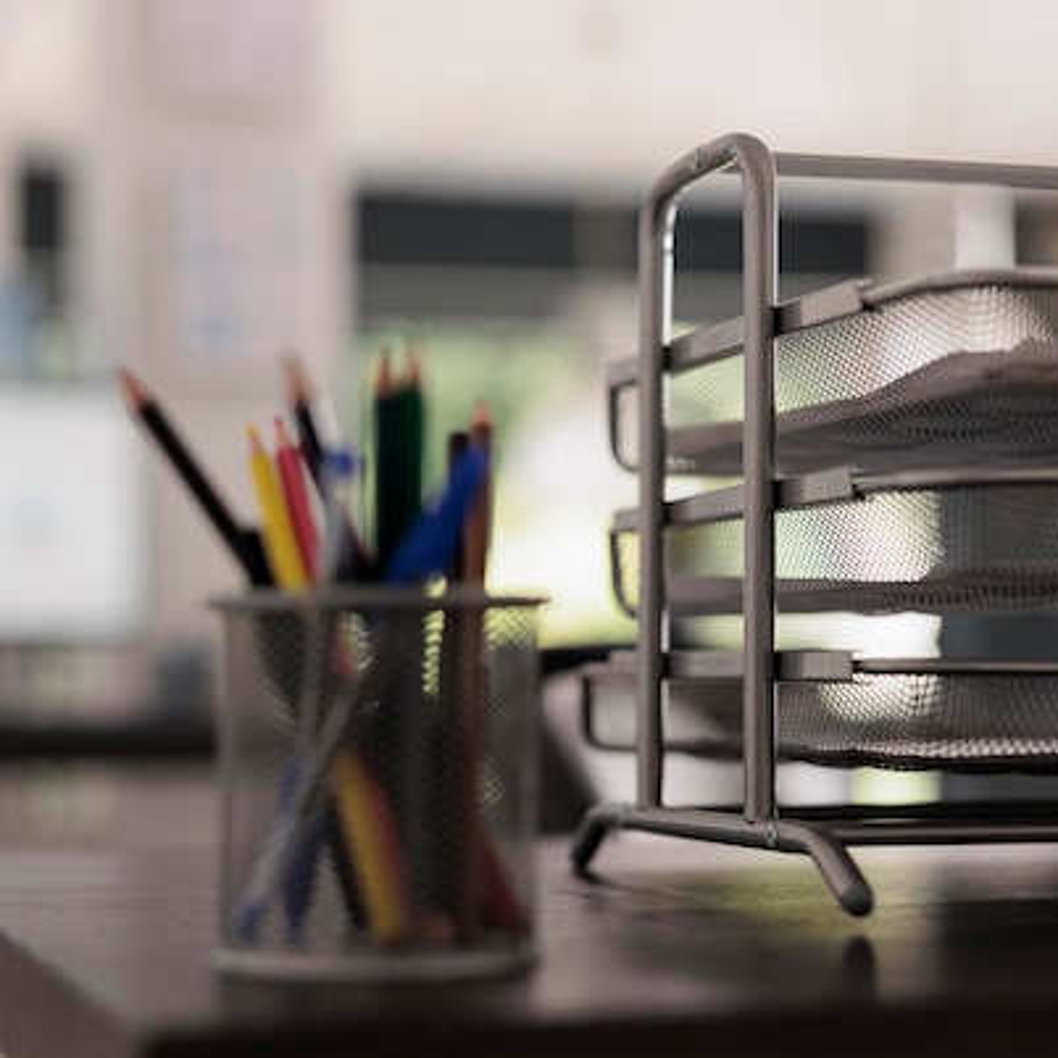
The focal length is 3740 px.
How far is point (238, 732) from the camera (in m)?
1.055
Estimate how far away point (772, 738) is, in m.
1.173
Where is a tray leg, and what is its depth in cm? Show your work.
Pixel: (732, 835)
Edge pixels: (588, 814), (859, 867)
Apparent size = sqrt((859 - 588)^2 + (867 - 814)^2) = 276 px
Actual size ≈ 8.6 cm
Depth = focal length * actual size / apparent size = 3740 * 8.6 / 276 = 116.5 cm
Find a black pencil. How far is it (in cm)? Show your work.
Pixel: (198, 482)
Edge pixels: (119, 372), (269, 585)
Apparent size = sqrt((269 - 119)^2 + (585 - 372)^2) = 261 px
Actual size ≈ 7.6 cm
Depth = focal length * actual size / apparent size = 3740 * 7.6 / 261 = 108.9 cm
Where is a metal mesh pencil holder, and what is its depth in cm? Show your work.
Pixel: (377, 782)
Edge pixels: (372, 977), (385, 588)
Apparent size = sqrt((385 - 372)^2 + (977 - 588)^2) = 389 px
Actual size ≈ 10.8 cm
Depth = focal length * actual size / apparent size = 3740 * 10.8 / 389 = 103.8 cm
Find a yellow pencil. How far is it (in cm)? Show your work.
Pixel: (372, 848)
Edge pixels: (348, 754), (396, 940)
Apparent size = sqrt((396 - 348)^2 + (940 - 754)^2) = 192 px
Actual size ≈ 5.3 cm
Depth = focal length * actual size / apparent size = 3740 * 5.3 / 192 = 103.2 cm
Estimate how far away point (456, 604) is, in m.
1.044
